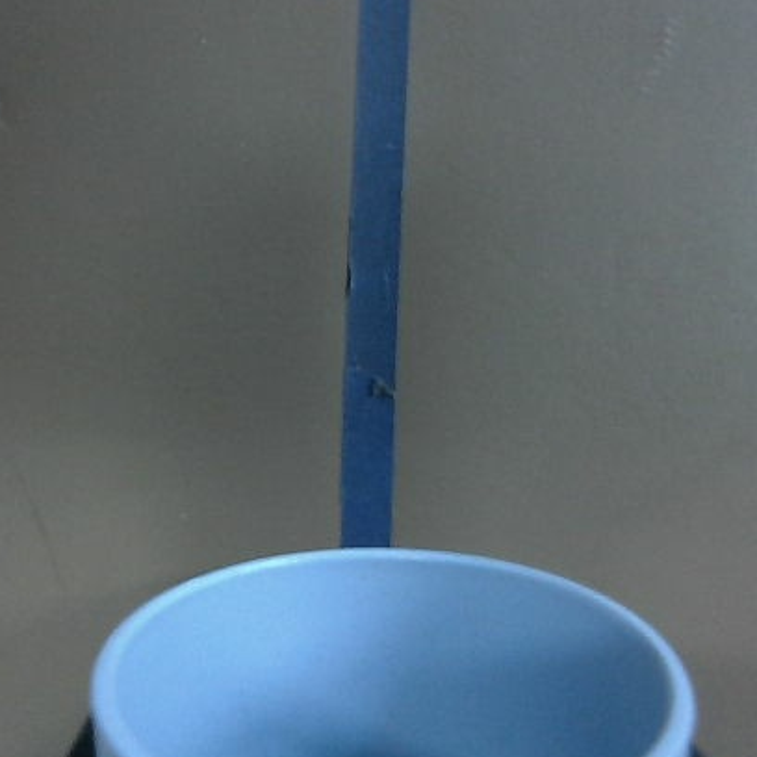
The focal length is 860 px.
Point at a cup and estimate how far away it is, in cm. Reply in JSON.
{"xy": [384, 694], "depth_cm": 14.0}
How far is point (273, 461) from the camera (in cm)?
16.6
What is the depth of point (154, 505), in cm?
16.5
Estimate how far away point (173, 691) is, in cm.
13.6
